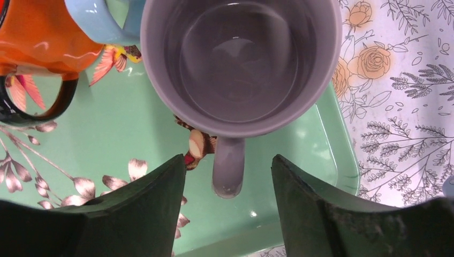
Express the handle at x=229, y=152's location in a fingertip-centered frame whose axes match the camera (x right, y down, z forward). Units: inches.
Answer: (0.0, -0.3, -1.5)
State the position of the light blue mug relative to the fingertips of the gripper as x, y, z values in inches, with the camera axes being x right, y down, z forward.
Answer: (-2.1, -2.6, -2.3)
